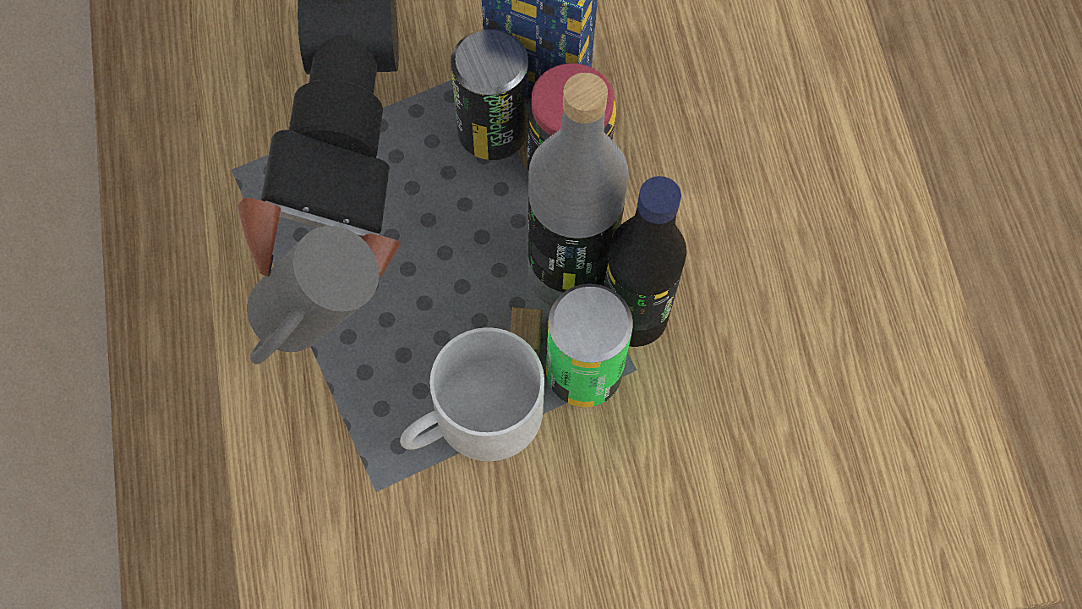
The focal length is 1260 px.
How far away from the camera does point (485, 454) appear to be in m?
1.044

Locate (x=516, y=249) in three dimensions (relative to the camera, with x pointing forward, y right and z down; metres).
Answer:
(1.138, -0.022, -0.049)

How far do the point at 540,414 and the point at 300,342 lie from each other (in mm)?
205

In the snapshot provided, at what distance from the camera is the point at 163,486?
1912mm

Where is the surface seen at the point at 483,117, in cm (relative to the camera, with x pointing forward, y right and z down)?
(109.8, -5.0, -16.2)

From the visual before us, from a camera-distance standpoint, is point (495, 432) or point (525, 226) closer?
point (495, 432)

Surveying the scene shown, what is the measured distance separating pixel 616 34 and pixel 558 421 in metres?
0.397

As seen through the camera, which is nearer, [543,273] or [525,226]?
[543,273]

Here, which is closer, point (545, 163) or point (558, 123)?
point (545, 163)

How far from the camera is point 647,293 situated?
992mm

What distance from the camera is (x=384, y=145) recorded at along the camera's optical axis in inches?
46.33

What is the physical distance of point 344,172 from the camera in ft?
3.335

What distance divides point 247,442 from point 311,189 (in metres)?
0.230

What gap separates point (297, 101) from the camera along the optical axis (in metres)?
1.024

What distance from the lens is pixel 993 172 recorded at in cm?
213.4

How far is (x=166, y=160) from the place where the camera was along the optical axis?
2.125 metres

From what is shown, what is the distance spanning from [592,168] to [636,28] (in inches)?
14.33

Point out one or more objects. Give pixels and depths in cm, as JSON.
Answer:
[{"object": "can", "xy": [490, 93], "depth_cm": 106.2}, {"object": "bottle", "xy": [648, 259], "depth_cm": 95.6}]
